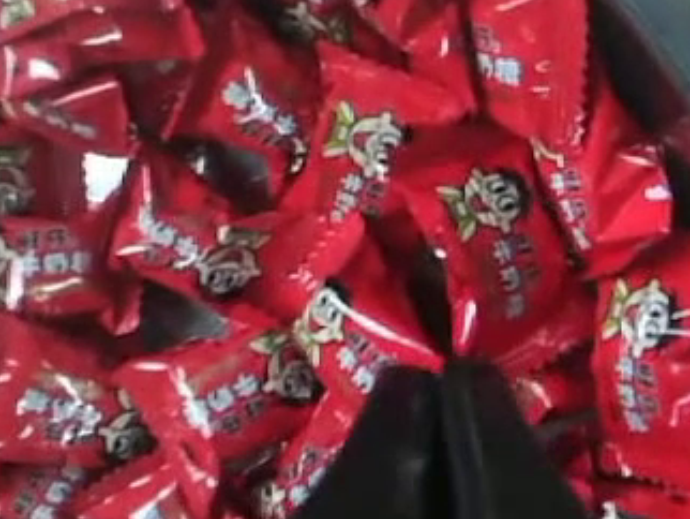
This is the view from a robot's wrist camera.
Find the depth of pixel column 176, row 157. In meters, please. 0.198 m
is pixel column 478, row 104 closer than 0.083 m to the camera nope
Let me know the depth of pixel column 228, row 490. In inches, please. 7.8 in
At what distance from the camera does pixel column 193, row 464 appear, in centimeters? 19.8 cm
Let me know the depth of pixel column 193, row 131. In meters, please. 0.191 m
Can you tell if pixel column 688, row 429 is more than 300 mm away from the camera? nope
